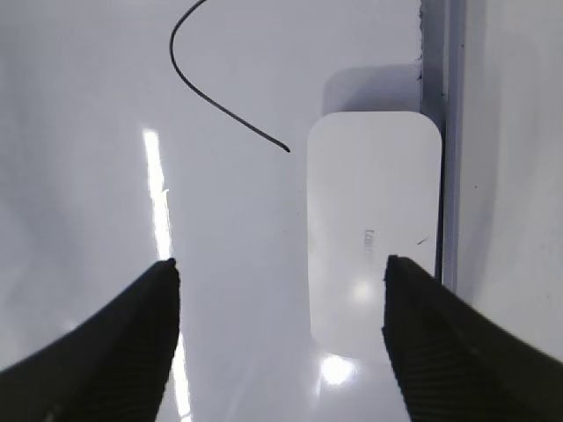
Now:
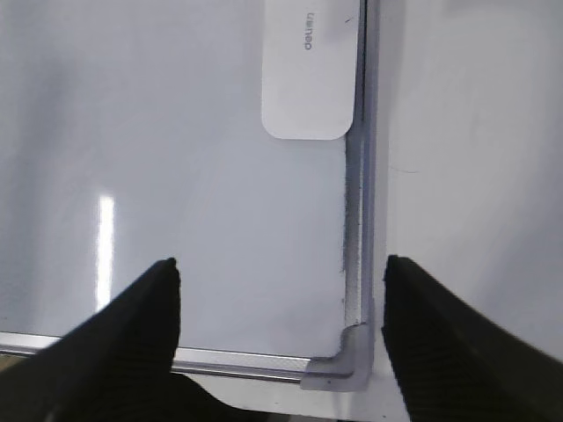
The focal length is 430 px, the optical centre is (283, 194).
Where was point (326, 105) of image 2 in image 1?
hidden
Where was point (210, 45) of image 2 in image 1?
[237, 211]
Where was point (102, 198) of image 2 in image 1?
hidden
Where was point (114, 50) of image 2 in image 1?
[124, 210]
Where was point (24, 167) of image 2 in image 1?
[50, 322]
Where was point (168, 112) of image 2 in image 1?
[196, 281]
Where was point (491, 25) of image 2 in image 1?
out of view
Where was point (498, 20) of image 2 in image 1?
out of view
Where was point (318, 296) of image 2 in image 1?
out of view
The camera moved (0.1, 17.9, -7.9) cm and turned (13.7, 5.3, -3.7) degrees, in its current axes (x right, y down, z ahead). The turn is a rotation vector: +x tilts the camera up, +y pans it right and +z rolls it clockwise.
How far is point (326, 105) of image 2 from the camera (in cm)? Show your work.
Match in image 1: hidden, so can't triangulate
Depth by eye ≈ 27.6 cm
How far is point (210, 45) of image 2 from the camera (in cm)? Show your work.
Match in image 1: (237, 211)
Lens distortion: small
With the camera's turn undone = (237, 211) rotated by (-13.7, -5.3, 3.7) degrees = (189, 313)
Parallax in y = 313 - 45 = 268 px
Pixels from centre = 313 - 194 = 119 px
Depth = (focal length * move down - pixels from centre * move ahead) / parallax = (430 * 17.9 - 119 * (-7.9)) / 268 = (7697 - (-940.1)) / 268 = 8637.1 / 268 = 32.2 cm
